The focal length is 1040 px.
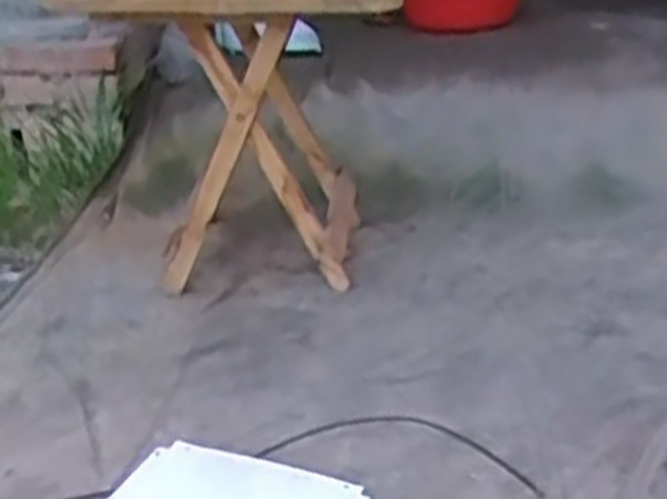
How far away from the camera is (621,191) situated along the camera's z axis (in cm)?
193.5

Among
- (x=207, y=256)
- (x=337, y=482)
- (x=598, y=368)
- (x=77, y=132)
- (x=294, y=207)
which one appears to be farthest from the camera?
(x=77, y=132)

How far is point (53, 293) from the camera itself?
1.691 meters

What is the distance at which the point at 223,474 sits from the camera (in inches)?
48.29

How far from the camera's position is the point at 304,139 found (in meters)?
1.785

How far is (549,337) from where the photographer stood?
4.847ft

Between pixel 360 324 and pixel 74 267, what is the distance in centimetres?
51.6

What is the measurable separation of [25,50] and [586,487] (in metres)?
1.452

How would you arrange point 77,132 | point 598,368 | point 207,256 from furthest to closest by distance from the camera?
1. point 77,132
2. point 207,256
3. point 598,368

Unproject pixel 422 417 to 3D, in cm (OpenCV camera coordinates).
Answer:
(11.5, 21.5, 132.5)

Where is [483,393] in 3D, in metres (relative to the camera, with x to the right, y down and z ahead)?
(0.198, 0.191, 1.365)

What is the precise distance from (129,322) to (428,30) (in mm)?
859

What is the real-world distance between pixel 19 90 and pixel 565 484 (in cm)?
138.3

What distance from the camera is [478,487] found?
1.193m

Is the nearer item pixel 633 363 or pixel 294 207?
pixel 633 363

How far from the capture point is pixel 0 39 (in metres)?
2.092

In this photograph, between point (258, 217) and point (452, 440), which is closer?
point (452, 440)

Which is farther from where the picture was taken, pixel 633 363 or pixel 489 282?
pixel 489 282

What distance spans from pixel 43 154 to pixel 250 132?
62.4 cm

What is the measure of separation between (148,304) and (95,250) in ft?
0.657

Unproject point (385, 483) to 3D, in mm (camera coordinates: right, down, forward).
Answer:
(63, 280, 1232)

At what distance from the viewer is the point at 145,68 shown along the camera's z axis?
222.7 cm

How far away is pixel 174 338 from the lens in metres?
1.558
